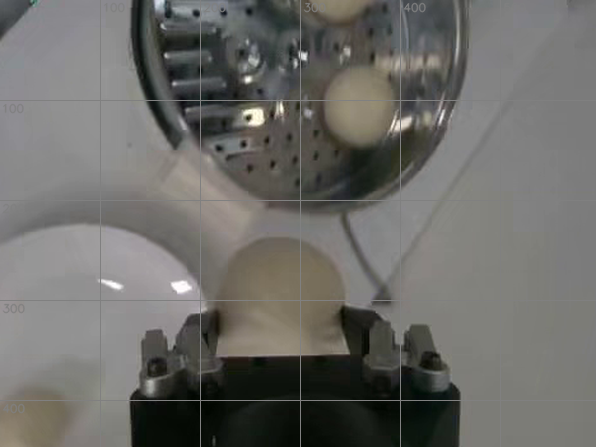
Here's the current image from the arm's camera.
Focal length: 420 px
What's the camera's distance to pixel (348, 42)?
around 0.425 meters
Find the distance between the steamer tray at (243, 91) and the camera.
around 0.388 meters
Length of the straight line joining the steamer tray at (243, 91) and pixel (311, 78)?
around 0.071 meters
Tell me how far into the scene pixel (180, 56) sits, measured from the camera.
around 0.358 meters
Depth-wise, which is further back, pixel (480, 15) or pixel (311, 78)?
pixel (480, 15)
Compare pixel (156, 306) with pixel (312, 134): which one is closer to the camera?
pixel (312, 134)
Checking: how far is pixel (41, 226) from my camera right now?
around 0.452 meters
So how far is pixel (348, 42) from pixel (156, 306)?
around 0.378 meters
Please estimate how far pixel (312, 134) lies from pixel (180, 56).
around 0.145 meters
